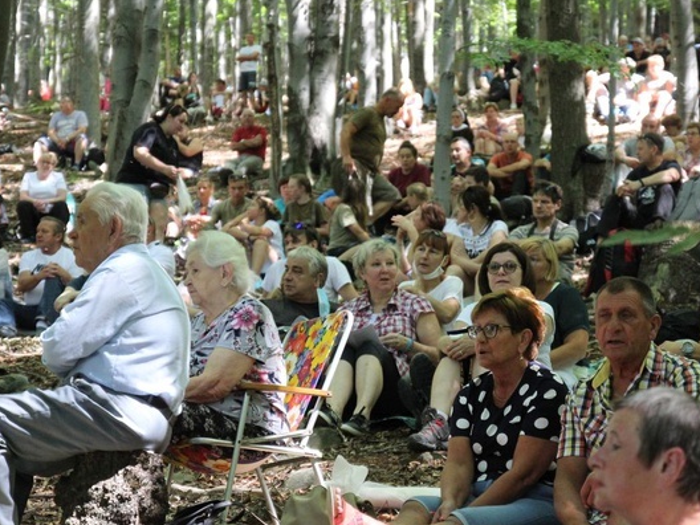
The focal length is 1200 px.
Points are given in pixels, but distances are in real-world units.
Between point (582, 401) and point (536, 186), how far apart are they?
5.30m

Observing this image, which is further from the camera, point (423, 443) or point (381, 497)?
point (423, 443)

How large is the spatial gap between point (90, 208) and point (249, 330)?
104 cm

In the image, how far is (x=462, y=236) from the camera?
31.6 ft

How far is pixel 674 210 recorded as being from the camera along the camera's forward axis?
9924mm

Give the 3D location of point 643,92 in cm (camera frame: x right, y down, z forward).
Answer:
(475, -276, 1938)

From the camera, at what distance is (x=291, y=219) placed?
40.8ft

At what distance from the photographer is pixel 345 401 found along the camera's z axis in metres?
7.75

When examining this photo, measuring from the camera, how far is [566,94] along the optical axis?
12.3 m

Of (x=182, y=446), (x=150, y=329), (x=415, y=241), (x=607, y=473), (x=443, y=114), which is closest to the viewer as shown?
(x=607, y=473)

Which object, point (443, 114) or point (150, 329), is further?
point (443, 114)

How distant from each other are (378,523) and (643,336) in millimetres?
1241

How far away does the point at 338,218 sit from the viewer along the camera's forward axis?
1158 cm

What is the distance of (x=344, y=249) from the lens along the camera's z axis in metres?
11.6

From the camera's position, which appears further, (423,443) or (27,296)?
(27,296)

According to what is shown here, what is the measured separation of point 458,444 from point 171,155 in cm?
761

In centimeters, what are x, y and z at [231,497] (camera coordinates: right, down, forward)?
(-61, 122, 624)

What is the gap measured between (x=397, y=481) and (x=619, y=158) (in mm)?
6829

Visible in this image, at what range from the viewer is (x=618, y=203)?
32.9 feet

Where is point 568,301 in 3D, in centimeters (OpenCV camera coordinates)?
(125, 22, 685)

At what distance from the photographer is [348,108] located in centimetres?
2701

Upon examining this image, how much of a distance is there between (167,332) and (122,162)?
8316 millimetres

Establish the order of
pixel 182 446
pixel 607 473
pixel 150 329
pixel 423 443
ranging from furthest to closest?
pixel 423 443 > pixel 182 446 > pixel 150 329 > pixel 607 473
